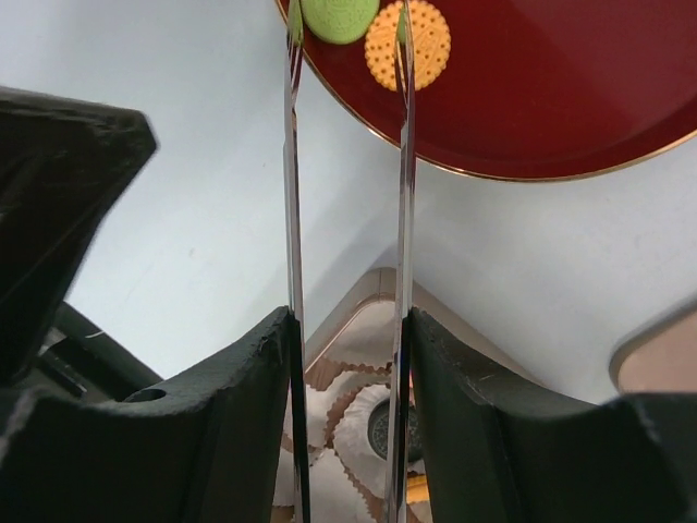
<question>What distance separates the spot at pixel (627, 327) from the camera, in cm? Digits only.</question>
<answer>27.7</answer>
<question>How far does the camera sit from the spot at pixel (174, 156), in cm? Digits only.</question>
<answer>27.5</answer>
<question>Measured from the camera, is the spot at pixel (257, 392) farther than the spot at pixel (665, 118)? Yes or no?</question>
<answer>no</answer>
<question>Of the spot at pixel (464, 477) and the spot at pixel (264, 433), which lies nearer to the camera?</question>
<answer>spot at pixel (464, 477)</answer>
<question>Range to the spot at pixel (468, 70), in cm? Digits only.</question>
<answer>24.4</answer>
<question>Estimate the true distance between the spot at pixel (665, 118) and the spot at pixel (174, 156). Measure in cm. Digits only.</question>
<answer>29.6</answer>
